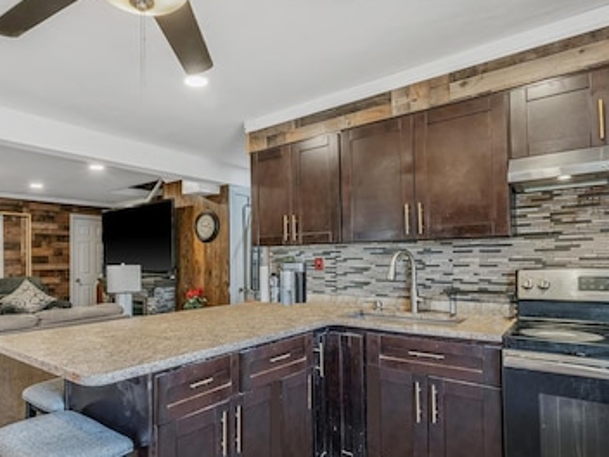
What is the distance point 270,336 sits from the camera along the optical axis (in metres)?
2.02

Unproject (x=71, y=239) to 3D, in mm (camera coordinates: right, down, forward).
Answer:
(-4416, 211, 7384)

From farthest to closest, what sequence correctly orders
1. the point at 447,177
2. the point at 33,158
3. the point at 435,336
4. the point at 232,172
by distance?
the point at 232,172
the point at 33,158
the point at 447,177
the point at 435,336

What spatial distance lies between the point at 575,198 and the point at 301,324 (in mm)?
1644

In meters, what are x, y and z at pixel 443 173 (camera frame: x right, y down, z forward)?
(0.79, -0.32, 2.79)

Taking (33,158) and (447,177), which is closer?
(447,177)

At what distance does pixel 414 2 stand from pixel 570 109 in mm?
978

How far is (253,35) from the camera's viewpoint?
7.62 ft

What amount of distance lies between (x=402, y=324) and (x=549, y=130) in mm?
1253

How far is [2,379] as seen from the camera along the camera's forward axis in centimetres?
262

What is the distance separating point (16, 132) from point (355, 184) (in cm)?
256

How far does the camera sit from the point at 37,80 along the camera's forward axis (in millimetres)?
2544

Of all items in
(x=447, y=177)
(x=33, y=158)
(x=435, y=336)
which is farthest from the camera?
(x=33, y=158)

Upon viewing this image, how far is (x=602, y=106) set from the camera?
2421 millimetres

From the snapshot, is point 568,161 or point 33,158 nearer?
point 568,161

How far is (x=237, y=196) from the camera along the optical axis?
226 inches

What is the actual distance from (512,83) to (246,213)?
3863mm

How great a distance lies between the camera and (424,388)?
7.68ft

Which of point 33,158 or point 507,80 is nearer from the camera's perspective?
point 507,80

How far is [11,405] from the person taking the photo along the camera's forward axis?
2.65 m

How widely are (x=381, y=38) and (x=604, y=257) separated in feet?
5.40

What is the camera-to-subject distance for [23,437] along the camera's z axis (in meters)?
1.34

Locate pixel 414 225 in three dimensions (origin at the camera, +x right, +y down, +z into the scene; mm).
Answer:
(642, -7, 2856)
